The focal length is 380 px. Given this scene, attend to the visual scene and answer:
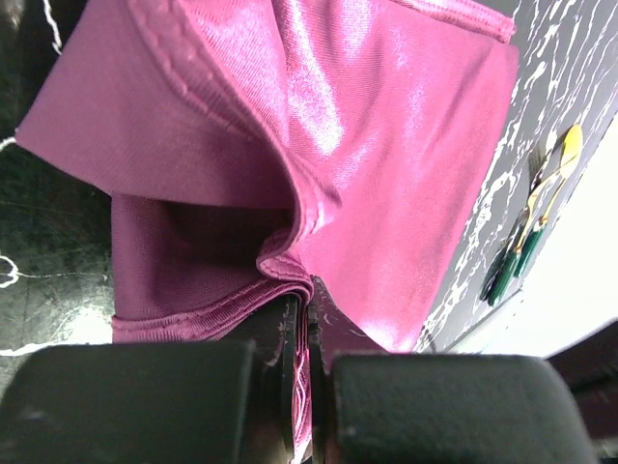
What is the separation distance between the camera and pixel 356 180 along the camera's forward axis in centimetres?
15.3

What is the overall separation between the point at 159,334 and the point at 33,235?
39mm

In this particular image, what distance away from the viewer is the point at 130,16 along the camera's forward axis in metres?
0.075

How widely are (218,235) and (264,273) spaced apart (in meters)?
0.018

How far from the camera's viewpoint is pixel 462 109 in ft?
0.617

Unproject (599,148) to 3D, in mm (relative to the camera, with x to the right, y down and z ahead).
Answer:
(340, -103, 439)

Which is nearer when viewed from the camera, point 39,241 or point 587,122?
point 39,241

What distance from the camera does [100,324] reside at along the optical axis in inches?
4.45

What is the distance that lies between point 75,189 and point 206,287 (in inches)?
1.63

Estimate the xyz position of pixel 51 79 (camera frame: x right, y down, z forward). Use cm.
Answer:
(-5.3, -3.2, 7.6)

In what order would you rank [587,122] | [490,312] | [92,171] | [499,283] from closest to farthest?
[92,171] < [587,122] < [499,283] < [490,312]

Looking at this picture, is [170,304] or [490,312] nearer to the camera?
[170,304]

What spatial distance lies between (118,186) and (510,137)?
24.6 centimetres

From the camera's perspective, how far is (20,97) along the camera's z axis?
0.076 metres

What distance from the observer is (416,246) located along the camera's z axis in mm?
225

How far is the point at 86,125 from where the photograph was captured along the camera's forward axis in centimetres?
8.2

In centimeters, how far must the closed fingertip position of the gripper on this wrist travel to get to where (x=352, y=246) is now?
3.6

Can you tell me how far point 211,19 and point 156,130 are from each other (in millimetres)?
28

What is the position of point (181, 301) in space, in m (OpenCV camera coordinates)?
(-0.036, 0.018, 0.106)

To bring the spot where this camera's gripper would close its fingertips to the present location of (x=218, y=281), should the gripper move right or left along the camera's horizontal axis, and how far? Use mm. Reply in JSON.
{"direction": "left", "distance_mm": 25}

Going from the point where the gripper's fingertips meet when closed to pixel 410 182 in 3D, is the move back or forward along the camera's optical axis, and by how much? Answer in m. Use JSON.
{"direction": "forward", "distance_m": 0.037}

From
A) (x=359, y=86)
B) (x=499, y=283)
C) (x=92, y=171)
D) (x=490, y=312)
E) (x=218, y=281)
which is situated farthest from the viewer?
(x=490, y=312)

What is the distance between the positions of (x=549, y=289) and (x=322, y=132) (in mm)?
572

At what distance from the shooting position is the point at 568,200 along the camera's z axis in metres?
0.468

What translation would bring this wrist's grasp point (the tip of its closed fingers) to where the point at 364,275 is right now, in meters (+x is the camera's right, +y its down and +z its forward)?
(0.030, 0.002, 0.046)

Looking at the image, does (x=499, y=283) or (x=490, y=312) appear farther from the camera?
(x=490, y=312)

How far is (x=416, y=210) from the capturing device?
205mm
